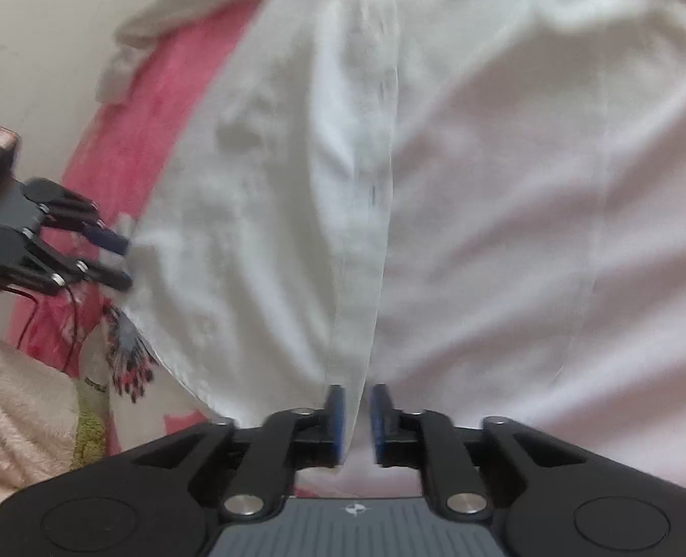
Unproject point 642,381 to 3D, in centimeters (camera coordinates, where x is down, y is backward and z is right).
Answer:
(4.5, -13.1, 13.7)

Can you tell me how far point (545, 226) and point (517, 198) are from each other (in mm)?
21

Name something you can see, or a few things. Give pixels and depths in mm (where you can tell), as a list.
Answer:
- pale wall (27, 55)
- shirt (538, 209): 173 mm

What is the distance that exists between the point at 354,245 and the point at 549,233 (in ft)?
0.34

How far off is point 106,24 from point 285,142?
1.16 m

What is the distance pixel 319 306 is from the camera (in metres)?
0.21

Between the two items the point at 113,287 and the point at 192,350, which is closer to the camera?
the point at 192,350

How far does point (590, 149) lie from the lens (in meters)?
0.17

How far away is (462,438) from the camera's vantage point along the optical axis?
0.270 ft

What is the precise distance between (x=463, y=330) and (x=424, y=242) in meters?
0.05

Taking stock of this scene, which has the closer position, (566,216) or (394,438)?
(394,438)

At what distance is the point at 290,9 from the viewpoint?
312mm

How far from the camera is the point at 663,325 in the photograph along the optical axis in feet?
0.43

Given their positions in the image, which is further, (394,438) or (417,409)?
(417,409)

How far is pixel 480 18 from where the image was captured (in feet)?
0.71

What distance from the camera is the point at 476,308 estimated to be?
0.18 metres

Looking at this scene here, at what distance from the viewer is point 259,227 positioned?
247 millimetres

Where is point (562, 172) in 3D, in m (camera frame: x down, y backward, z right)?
(-0.057, -0.171, 0.114)
